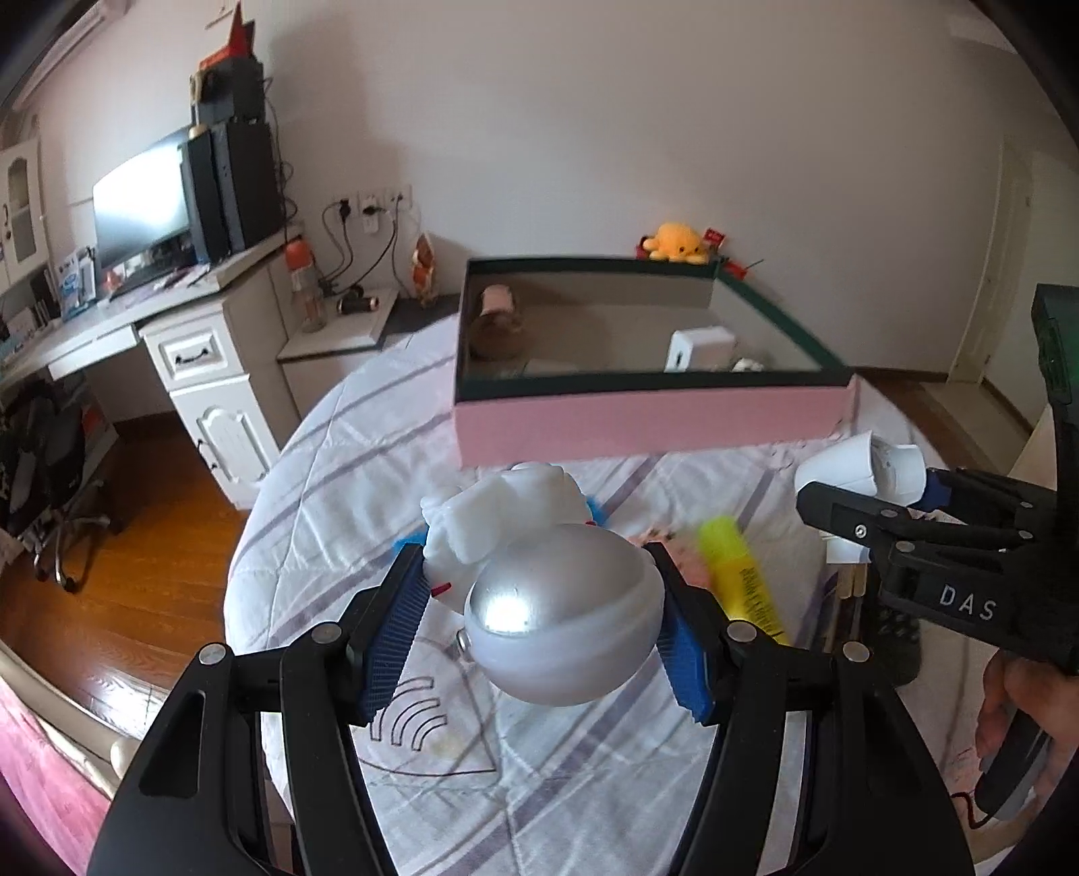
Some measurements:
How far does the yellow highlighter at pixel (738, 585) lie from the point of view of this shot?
167 mm

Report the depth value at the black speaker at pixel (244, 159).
688 mm

